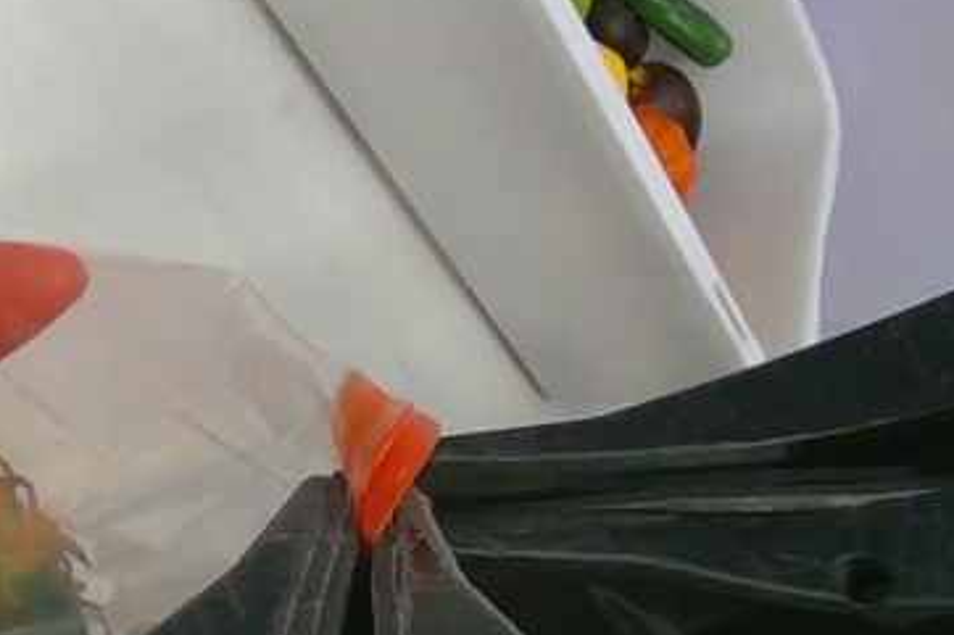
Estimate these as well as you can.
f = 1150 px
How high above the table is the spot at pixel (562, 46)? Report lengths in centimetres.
14.3cm
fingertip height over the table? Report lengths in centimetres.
24.5cm
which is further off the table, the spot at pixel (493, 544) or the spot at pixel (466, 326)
the spot at pixel (493, 544)
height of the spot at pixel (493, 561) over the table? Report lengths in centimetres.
23.9cm
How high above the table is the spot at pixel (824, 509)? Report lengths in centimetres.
27.9cm
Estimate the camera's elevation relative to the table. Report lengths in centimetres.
33.9cm
